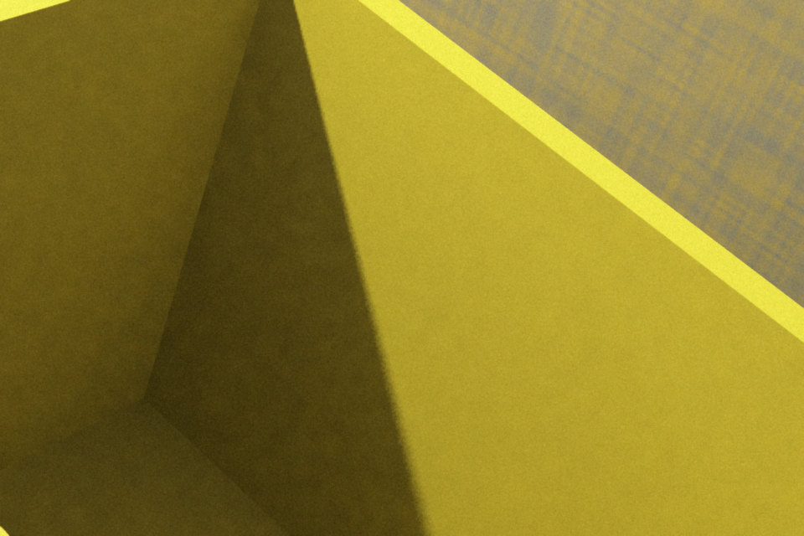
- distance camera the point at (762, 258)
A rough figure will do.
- 936 mm.
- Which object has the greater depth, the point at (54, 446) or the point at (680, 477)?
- The point at (54, 446).
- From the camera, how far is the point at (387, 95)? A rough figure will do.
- 473 mm.
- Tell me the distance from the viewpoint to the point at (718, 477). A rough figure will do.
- 444 mm.
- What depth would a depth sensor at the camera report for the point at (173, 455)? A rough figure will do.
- 568 mm.
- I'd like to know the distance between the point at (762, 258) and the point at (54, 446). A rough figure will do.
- 475 mm.
